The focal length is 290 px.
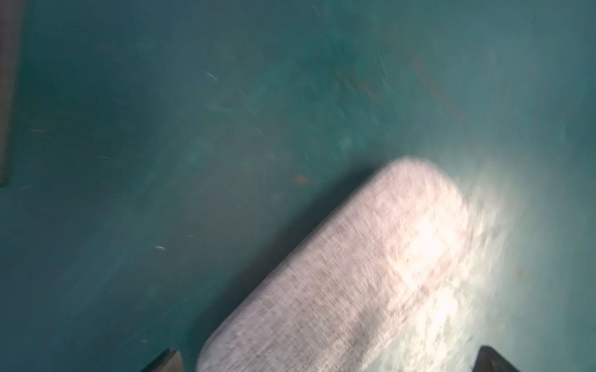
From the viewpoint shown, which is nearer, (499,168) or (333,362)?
(333,362)

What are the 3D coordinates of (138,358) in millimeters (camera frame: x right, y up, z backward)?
(-83, -86, -168)

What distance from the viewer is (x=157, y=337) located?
6.61 inches

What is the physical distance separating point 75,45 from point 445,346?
266mm

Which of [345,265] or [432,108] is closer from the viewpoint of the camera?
[345,265]

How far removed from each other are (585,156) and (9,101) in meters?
0.340

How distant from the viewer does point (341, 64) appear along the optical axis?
0.175 meters

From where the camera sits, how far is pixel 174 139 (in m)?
0.175

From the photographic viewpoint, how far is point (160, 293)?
0.556ft

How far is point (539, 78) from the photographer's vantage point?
0.561 ft

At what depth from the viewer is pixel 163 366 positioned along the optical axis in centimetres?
8.5

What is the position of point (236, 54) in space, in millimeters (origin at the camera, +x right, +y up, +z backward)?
(-36, 73, -178)

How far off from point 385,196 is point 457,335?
9.5 centimetres

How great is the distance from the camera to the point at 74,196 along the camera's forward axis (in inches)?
6.88

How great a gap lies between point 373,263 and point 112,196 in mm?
145

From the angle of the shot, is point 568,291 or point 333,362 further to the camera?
point 568,291

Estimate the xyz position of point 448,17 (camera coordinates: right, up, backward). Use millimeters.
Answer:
(96, 100, -175)

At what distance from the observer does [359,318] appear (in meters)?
0.130

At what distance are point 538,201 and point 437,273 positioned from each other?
0.093 m

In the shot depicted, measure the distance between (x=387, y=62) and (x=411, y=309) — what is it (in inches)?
5.17

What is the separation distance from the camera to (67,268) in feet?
0.565
